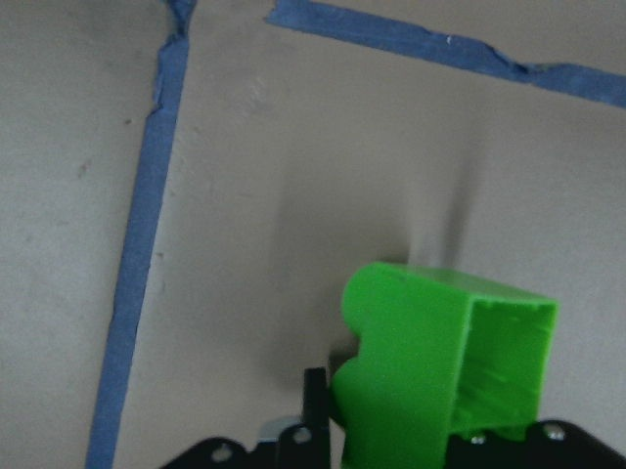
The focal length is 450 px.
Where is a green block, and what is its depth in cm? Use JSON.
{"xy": [451, 361], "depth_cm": 10.7}
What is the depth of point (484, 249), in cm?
16.1
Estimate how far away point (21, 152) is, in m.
0.155
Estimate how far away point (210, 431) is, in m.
0.169
